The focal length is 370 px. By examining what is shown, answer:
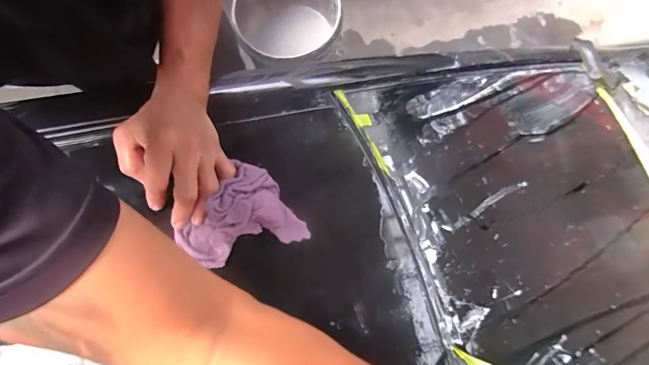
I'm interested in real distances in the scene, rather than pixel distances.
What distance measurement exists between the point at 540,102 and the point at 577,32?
1.676m

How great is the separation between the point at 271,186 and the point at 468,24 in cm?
187.1

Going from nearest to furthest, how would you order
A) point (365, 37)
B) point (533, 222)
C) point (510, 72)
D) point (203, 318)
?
point (203, 318)
point (533, 222)
point (510, 72)
point (365, 37)

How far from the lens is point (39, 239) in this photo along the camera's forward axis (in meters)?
0.174

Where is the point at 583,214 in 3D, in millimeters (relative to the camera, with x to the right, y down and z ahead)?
(399, 50, 578)

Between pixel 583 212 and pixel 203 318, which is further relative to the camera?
pixel 583 212

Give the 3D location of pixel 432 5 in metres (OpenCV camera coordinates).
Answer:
(0.563, -0.928, 1.960)

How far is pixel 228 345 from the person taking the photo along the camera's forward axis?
23.6 cm

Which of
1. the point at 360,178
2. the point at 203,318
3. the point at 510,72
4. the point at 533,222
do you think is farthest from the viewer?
the point at 510,72

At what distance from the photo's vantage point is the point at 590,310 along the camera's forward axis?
0.516 metres

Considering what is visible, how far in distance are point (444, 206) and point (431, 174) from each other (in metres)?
0.045

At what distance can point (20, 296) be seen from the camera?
0.582 feet

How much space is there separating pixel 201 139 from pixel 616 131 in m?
0.742

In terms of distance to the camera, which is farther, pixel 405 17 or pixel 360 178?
pixel 405 17

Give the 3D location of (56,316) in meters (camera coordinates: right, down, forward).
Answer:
(-0.135, 0.068, 0.185)

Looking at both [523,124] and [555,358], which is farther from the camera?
[523,124]

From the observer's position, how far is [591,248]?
548mm

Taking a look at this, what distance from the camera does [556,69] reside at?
71.3cm

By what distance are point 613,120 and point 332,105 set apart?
1.887 ft

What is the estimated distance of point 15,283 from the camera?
17.5 cm

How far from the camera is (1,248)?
0.543ft

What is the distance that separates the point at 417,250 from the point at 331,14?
0.918m

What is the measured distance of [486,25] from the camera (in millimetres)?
1882
